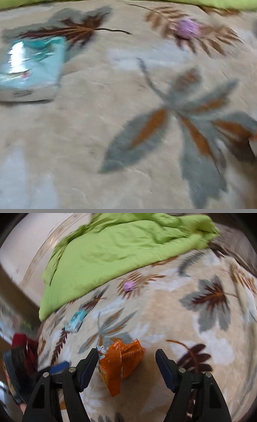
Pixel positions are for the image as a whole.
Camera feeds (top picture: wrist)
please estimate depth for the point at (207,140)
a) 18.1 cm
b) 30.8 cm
a) 18.1 cm
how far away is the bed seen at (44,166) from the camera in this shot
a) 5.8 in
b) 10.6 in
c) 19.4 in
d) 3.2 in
a) 5.8 in
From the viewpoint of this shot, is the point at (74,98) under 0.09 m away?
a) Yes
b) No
b) No
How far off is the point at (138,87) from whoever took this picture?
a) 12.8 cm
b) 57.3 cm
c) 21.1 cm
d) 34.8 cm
c) 21.1 cm
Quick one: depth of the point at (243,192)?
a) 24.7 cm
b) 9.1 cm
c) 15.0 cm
c) 15.0 cm
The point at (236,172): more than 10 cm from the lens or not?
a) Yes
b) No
a) Yes
